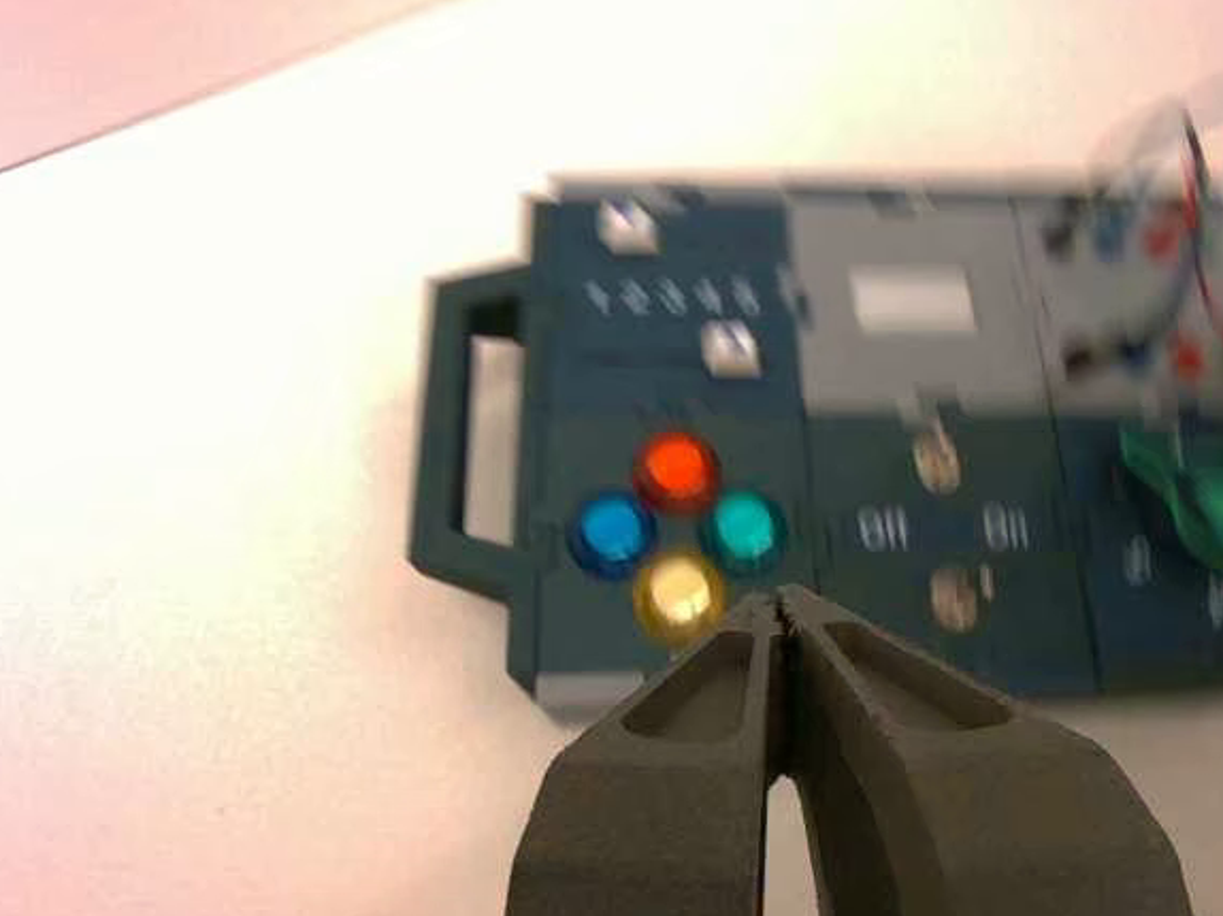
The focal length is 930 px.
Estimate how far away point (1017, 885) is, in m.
0.069
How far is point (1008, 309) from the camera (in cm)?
37.7
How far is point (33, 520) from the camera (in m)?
0.406
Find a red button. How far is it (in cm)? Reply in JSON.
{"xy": [676, 465], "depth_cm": 33.4}
